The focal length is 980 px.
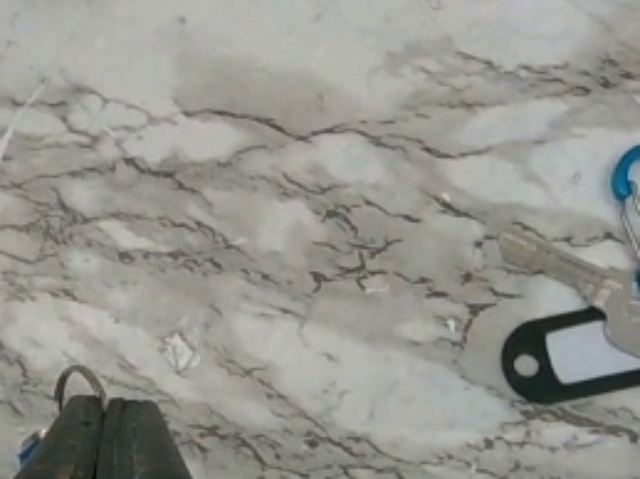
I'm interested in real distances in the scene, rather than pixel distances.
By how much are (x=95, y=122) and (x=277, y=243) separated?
66 millimetres

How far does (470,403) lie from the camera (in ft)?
0.85

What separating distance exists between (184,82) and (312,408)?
102mm

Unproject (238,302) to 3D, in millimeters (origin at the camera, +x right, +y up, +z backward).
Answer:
(-23, -17, -268)

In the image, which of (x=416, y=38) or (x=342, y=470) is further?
(x=416, y=38)

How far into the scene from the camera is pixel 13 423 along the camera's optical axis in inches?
10.26

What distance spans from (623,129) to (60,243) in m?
0.16

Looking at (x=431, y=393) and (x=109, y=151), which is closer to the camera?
(x=431, y=393)

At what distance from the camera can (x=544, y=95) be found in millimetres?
282

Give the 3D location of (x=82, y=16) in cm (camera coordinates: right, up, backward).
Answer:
(-7.2, 6.8, -29.3)

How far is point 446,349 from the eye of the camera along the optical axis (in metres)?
0.26

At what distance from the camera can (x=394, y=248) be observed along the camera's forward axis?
0.27m

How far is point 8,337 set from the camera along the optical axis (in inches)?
10.52

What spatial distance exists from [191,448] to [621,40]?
16.2 cm

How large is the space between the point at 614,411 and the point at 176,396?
0.11 m

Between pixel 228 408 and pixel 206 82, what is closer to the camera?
pixel 228 408

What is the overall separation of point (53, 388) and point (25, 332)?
0.02m

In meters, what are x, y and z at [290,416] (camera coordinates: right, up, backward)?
(-0.008, -0.047, -0.260)

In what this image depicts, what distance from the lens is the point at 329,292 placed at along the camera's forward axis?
0.881 feet

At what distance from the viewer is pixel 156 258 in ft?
0.89

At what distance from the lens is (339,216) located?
0.27 meters
